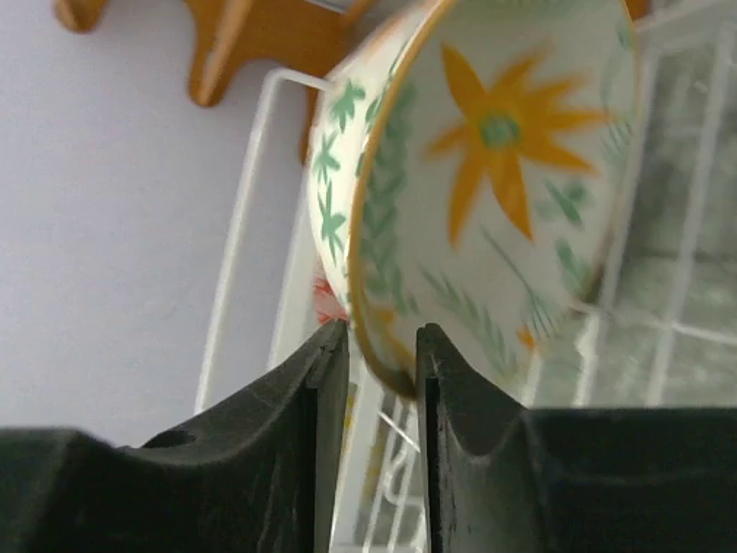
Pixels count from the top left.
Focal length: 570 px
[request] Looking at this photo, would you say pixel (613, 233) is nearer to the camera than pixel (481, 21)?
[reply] no
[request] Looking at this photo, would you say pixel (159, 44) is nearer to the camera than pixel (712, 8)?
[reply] no
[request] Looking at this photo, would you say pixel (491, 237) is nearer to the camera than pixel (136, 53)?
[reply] yes
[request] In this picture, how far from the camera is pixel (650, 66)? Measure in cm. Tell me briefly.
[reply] Looking through the camera, pixel (650, 66) is about 23.3 centimeters away.
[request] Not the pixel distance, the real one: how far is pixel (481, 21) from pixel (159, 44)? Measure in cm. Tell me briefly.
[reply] The segment joining pixel (481, 21) and pixel (159, 44) has a length of 59.6 centimeters.
